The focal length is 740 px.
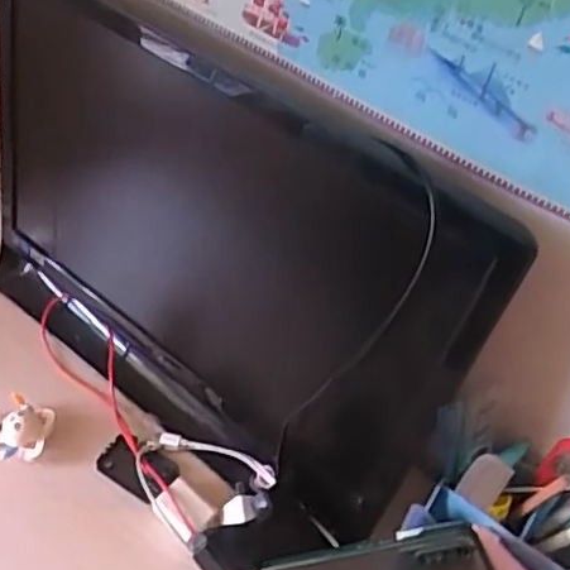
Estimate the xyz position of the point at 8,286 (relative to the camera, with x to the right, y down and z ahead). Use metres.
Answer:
(-0.272, 0.001, 0.716)

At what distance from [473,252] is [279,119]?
5.98 inches

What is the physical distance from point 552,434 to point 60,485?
39.3cm

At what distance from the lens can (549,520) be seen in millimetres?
571

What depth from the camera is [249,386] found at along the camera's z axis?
719 millimetres

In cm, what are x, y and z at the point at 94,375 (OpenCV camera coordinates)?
(-17.7, 8.4, 68.2)

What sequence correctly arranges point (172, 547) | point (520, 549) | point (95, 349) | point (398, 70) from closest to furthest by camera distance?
point (398, 70) < point (520, 549) < point (172, 547) < point (95, 349)

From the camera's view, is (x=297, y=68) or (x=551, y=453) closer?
(x=297, y=68)

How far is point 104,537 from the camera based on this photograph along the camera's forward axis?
0.609m

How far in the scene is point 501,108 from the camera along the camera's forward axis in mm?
407

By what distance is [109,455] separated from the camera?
641mm

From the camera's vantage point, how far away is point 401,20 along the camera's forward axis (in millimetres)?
409

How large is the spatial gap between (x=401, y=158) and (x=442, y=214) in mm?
44

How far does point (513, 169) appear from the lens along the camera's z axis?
16.67 inches

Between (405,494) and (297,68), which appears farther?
(405,494)

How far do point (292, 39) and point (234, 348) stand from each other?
341 millimetres

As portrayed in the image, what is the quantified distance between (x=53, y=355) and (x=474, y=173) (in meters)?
0.436

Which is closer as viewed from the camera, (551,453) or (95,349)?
(551,453)

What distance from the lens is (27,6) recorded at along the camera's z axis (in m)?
0.529

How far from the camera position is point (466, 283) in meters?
0.458

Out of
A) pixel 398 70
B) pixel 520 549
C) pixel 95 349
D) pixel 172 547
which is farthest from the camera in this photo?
pixel 95 349

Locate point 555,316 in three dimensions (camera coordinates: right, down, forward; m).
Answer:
(0.170, 0.019, 0.482)
